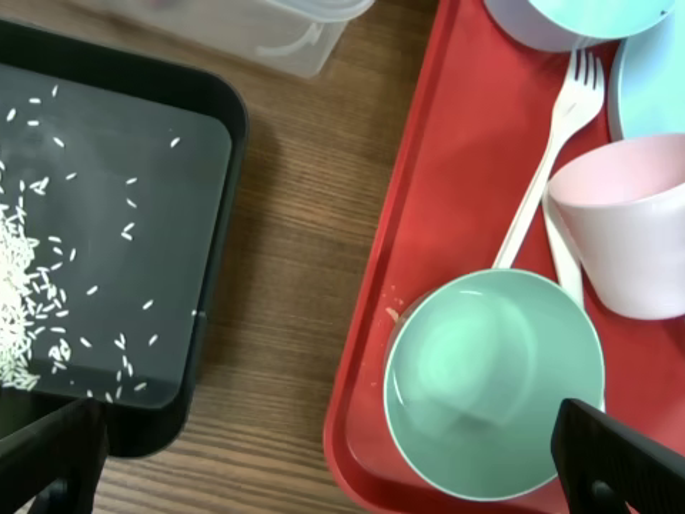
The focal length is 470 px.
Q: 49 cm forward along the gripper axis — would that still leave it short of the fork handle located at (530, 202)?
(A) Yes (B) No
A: B
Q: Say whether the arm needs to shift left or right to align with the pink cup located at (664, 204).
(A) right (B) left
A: A
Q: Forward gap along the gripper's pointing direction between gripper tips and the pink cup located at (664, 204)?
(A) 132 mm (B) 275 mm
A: A
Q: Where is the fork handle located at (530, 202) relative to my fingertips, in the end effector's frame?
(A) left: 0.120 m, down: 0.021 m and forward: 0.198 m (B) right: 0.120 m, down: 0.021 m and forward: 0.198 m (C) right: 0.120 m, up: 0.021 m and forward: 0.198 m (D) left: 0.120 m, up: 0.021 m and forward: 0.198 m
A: B
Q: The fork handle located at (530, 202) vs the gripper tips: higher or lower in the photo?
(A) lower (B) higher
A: B
